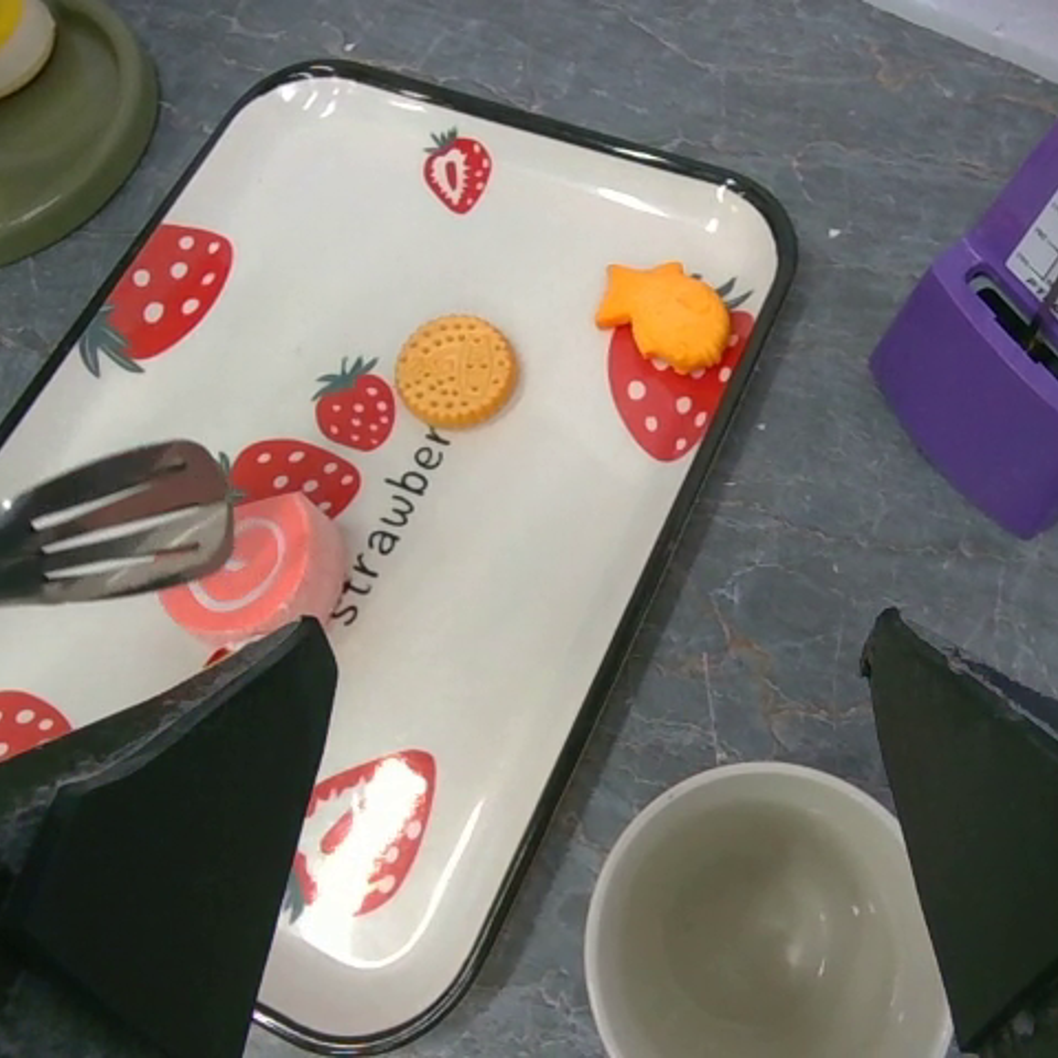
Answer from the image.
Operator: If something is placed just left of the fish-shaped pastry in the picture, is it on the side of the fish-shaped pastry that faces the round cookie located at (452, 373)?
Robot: Yes
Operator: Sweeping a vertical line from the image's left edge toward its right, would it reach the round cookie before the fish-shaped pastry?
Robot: Yes
